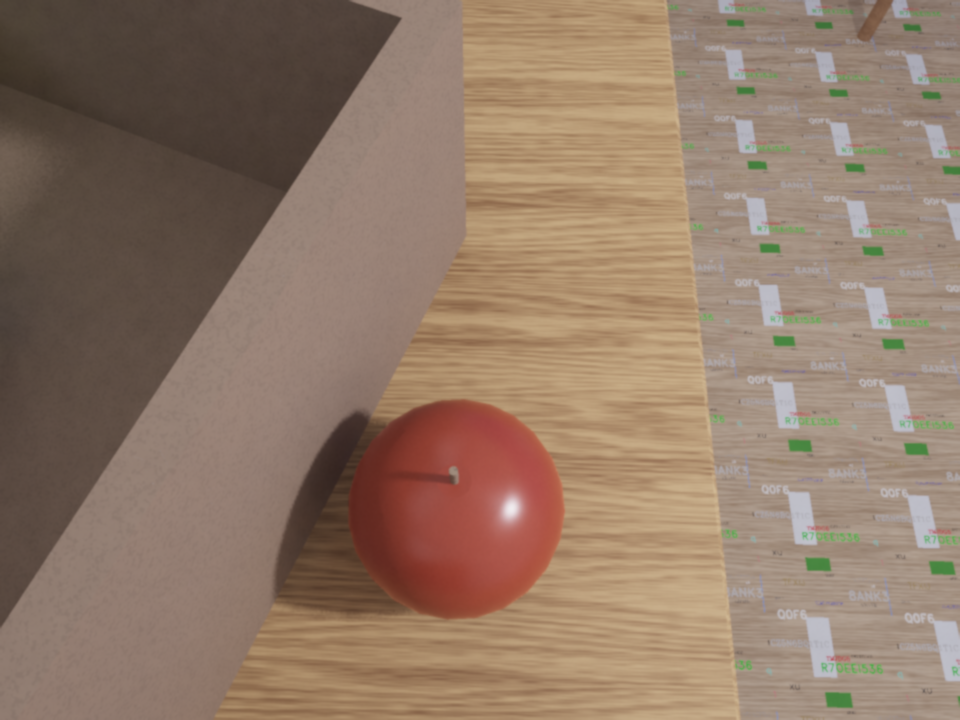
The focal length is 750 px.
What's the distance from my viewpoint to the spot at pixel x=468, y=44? 37.1 centimeters
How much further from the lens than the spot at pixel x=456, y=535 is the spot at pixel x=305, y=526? 5.2 centimeters
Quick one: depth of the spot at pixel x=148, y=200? 32.8 centimeters
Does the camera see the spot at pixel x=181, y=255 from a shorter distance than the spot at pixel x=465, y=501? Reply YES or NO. NO
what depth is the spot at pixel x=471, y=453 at 22.0 centimeters
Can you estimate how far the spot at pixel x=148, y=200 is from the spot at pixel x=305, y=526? 16.6 centimeters
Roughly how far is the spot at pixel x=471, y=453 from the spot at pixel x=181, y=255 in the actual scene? 17.2 centimeters
